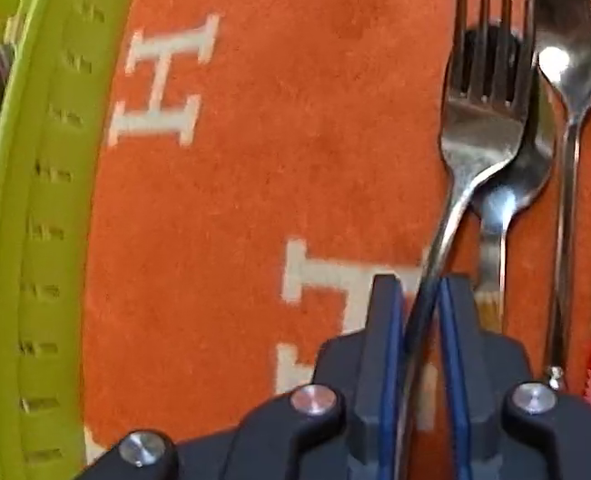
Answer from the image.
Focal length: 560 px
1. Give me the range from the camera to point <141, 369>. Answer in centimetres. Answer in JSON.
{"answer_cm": 18.1}
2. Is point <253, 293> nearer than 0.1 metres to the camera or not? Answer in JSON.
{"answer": false}
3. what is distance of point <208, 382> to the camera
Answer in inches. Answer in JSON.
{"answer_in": 6.5}
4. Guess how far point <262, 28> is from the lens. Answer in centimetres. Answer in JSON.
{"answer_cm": 16.5}
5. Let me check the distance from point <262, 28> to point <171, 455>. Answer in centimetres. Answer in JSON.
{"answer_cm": 13.2}
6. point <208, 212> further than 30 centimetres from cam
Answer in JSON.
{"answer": false}
